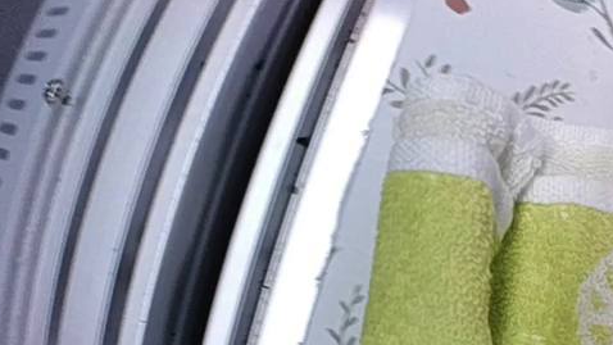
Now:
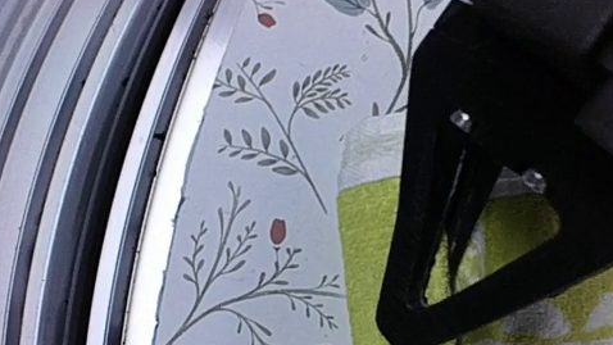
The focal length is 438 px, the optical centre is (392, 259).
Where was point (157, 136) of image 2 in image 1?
[300, 141]
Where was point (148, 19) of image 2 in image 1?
out of view
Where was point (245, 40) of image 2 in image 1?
[428, 26]
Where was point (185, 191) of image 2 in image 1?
[337, 240]
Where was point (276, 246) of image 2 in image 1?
hidden
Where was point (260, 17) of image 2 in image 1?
out of view
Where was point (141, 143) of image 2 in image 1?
[279, 148]
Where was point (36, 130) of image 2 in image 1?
[139, 124]
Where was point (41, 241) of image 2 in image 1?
[141, 271]
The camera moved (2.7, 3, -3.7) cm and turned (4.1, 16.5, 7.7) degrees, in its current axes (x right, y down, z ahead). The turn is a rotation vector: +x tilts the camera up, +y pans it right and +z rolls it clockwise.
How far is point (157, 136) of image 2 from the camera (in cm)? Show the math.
Same point in image 1: (300, 141)
Lens distortion: too large to triangulate
Depth: about 16.1 cm
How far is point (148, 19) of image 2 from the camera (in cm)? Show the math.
Same point in image 1: out of view, so can't triangulate
Depth: about 15.1 cm
